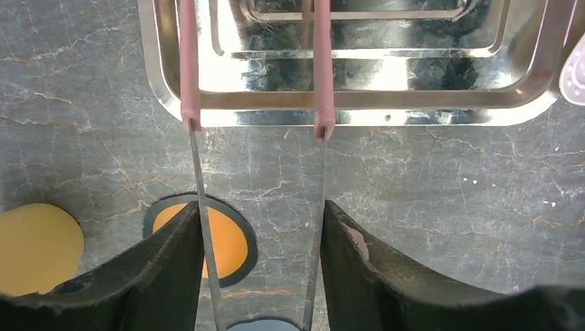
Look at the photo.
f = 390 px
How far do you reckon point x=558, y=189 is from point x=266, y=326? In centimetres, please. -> Around 24.4 centimetres.
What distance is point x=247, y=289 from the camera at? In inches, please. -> Approximately 12.5 inches.
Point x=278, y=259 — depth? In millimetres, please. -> About 307 millimetres from the camera.
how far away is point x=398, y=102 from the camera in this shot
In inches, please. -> Somewhere near 10.0 inches.
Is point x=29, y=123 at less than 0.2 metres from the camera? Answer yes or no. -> No
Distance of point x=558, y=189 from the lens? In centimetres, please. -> It's roughly 28.6 centimetres from the lens.
